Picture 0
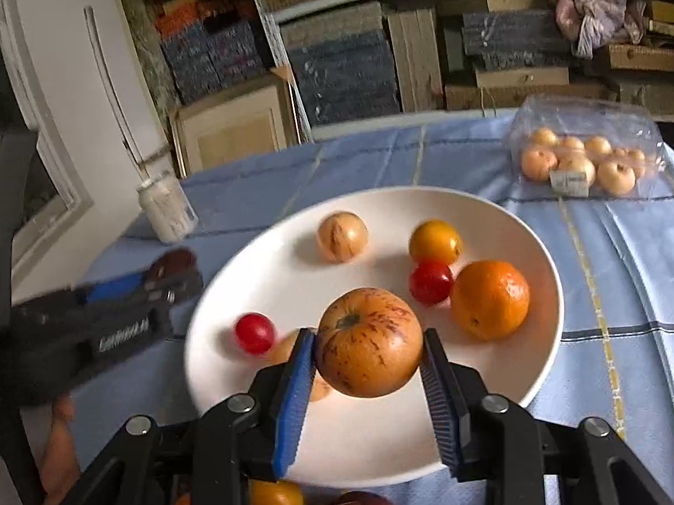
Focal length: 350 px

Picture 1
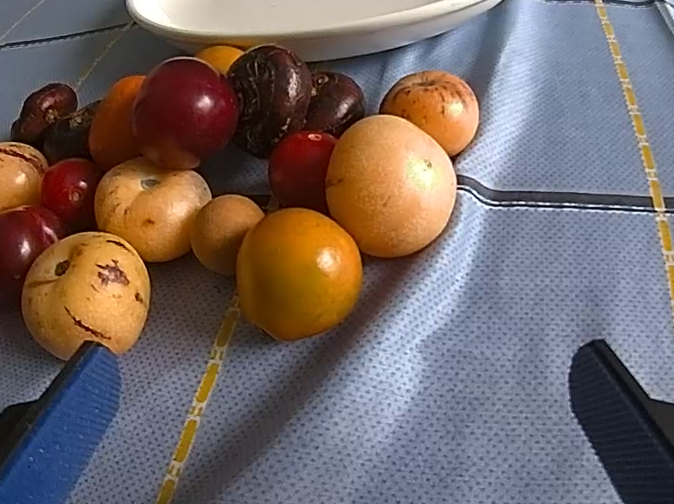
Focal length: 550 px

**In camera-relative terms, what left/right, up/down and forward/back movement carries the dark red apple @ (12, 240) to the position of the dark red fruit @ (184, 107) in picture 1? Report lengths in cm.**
right 6.7 centimeters, up 4.7 centimeters, forward 0.8 centimeters

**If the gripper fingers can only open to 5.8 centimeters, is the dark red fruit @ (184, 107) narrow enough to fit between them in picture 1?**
yes

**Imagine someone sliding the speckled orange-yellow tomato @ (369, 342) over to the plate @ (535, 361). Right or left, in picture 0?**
right

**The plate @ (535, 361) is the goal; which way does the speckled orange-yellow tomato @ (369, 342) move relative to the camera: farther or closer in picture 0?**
farther

